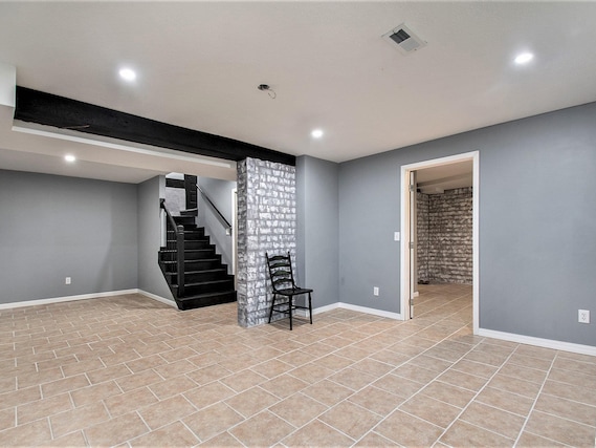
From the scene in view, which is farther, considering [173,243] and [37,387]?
[173,243]

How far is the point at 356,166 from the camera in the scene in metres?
4.92

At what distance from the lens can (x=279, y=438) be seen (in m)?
1.84

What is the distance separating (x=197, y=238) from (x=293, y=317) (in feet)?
10.6

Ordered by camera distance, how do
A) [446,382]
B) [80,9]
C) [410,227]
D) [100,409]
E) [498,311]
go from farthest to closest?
[410,227] > [498,311] > [446,382] > [100,409] > [80,9]

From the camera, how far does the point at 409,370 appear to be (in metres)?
2.77

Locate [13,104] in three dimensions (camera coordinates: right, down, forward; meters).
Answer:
(-2.00, -0.84, 2.08)

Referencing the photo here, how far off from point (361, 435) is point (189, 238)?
5.60 meters

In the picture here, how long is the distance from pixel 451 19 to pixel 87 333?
4.82 meters

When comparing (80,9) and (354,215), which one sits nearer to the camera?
(80,9)

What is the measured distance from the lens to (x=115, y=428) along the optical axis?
6.23ft

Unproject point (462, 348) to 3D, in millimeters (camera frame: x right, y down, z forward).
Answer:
(1705, 1298, 3302)

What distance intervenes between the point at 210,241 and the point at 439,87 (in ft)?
17.5

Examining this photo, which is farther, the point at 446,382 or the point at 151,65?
the point at 446,382

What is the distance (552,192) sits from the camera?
3240 millimetres

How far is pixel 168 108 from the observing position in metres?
2.82

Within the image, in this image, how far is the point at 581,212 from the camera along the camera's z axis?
121 inches

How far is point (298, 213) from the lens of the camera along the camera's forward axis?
15.4 feet

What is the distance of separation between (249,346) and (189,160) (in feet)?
8.30

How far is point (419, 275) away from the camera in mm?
7973

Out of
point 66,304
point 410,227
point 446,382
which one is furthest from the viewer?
point 66,304

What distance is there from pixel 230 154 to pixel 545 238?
3564 mm

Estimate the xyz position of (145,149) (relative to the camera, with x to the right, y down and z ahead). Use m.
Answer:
(-1.88, -0.91, 3.70)
